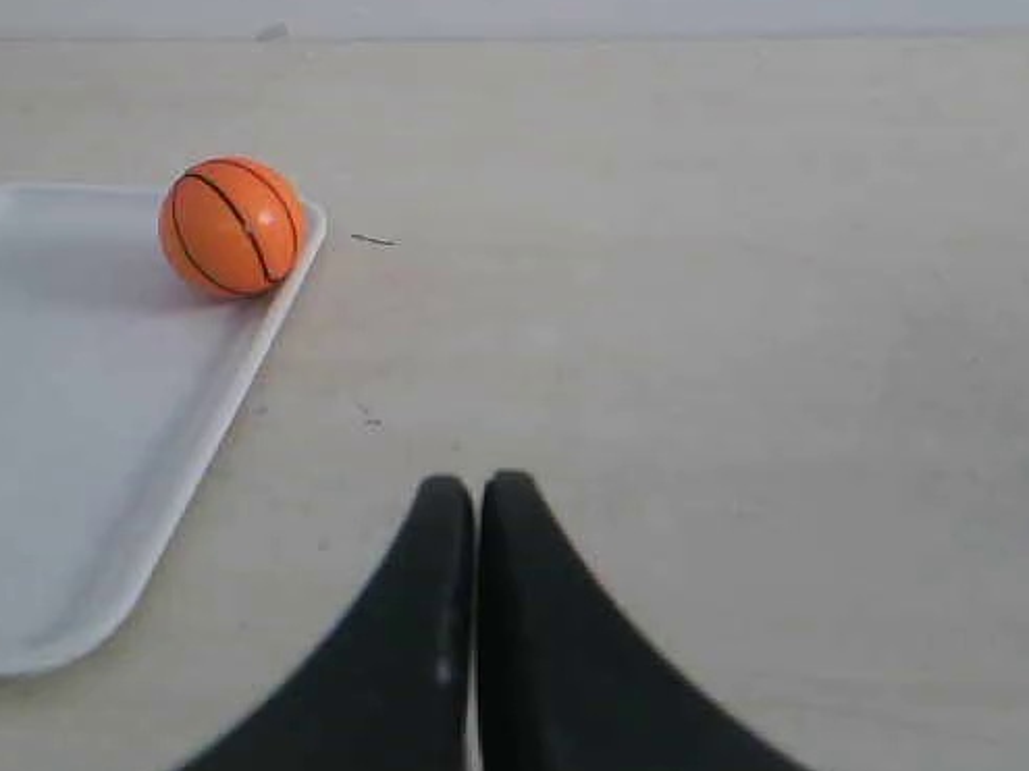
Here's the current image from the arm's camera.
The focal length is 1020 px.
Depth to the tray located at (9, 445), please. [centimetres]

38.1 centimetres

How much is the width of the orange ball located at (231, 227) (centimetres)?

6.1 centimetres

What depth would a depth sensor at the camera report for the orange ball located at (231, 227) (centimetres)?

41.2 centimetres

